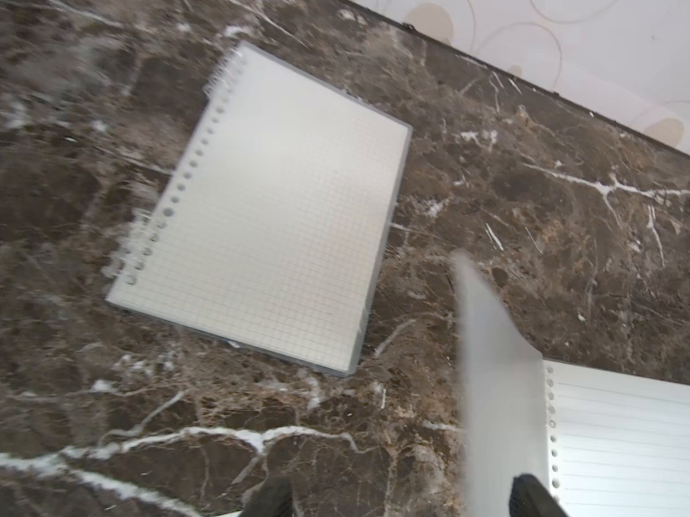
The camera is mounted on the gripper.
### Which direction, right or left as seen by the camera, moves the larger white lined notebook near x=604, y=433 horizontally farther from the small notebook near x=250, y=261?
Right

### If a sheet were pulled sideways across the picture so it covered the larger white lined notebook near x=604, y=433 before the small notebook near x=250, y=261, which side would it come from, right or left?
Right

